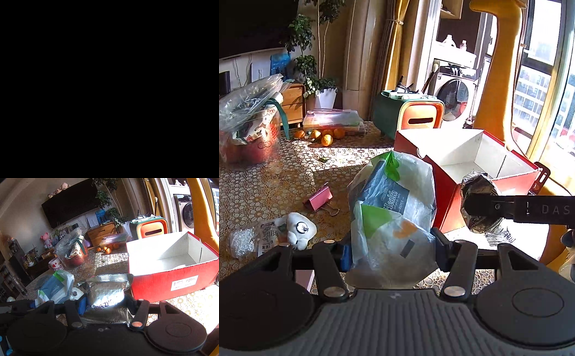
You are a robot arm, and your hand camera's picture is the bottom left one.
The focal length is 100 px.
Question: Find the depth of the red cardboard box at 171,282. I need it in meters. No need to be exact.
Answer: 0.20 m

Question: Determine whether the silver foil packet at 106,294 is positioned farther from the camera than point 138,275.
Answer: No

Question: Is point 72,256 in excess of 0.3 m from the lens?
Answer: Yes

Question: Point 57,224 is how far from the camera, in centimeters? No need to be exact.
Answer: 178 cm

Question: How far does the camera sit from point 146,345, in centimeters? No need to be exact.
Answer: 4 cm

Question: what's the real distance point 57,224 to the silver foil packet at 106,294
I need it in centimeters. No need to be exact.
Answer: 219 cm

